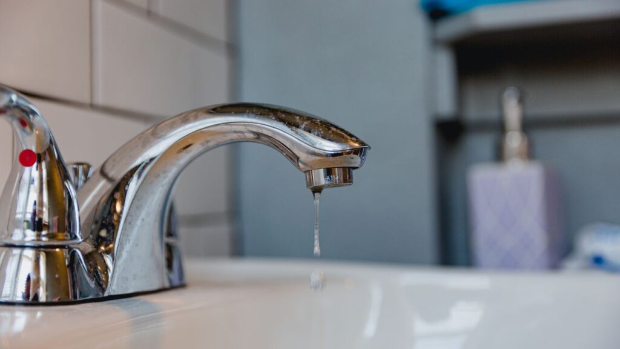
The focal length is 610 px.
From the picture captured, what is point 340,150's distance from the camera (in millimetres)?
293

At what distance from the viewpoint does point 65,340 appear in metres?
0.26

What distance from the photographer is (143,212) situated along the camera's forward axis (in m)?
0.36

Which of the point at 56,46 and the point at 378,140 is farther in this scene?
the point at 378,140

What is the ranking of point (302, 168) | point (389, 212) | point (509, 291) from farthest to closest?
point (389, 212)
point (509, 291)
point (302, 168)

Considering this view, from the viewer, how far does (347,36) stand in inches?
26.7

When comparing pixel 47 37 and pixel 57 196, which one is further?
pixel 47 37

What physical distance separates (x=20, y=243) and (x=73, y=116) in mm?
180

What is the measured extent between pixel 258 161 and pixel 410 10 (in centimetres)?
24

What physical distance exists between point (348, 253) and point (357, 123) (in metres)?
0.14

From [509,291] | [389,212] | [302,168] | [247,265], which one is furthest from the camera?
[389,212]

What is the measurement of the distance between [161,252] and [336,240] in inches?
12.6

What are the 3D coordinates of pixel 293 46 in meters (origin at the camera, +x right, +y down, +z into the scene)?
(-0.02, -0.15, 0.70)

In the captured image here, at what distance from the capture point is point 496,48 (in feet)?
2.29

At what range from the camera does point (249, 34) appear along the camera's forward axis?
718 millimetres

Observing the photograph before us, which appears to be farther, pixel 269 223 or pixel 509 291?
pixel 269 223

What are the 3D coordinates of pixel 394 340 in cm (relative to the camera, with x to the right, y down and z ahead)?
(6, 11, 42)

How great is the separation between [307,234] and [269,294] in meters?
0.27

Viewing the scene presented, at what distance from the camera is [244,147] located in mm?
714

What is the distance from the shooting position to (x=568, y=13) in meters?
0.59

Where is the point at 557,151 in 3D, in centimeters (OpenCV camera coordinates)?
(29, -3, 72)

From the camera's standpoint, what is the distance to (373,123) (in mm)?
668

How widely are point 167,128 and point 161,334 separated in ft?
0.36
